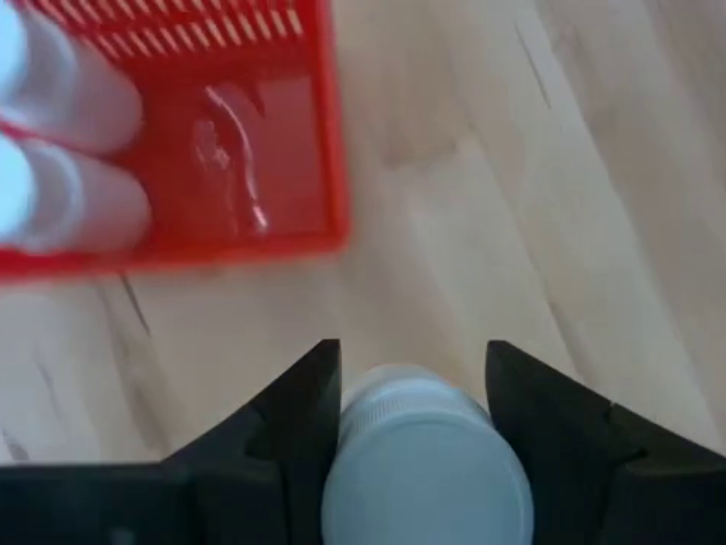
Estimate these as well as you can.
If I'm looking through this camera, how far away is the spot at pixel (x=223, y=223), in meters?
Somewhere near 0.250 m.

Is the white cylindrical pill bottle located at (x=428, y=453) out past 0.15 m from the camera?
No.

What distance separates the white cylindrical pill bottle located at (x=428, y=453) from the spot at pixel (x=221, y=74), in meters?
Looks like 0.226 m.

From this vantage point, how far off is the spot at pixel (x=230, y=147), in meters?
It's roughly 0.251 m from the lens.

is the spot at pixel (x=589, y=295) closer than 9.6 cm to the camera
No.

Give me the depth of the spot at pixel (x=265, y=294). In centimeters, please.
Estimated at 25.0 cm.

